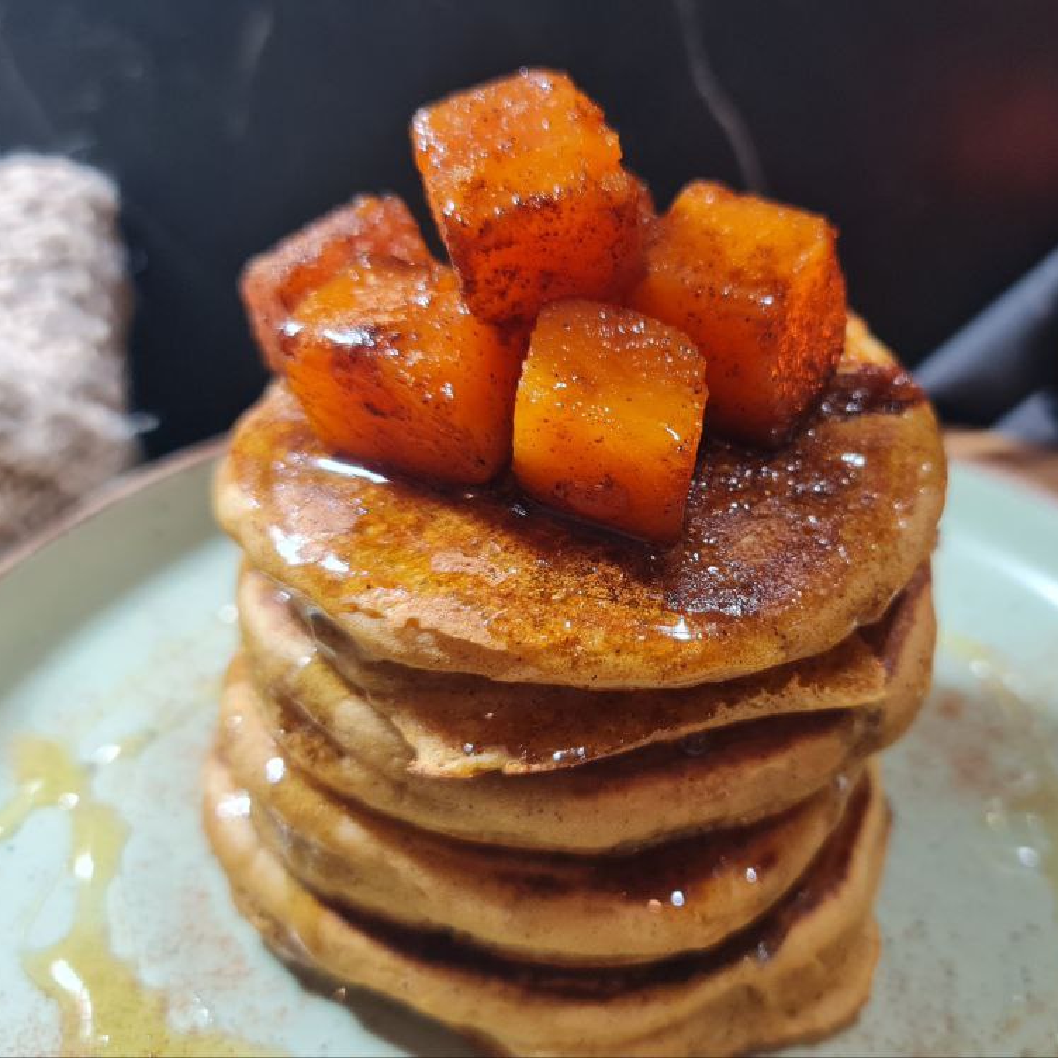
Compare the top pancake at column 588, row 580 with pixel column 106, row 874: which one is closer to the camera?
top pancake at column 588, row 580

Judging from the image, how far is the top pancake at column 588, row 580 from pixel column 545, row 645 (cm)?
1.3

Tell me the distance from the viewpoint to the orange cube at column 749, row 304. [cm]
21.9

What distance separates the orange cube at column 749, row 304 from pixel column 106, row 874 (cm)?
13.8

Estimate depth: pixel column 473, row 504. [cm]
22.5

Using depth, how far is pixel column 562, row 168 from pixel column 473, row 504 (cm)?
4.8

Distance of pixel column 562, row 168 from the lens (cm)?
21.4

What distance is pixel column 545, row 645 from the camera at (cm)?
20.5

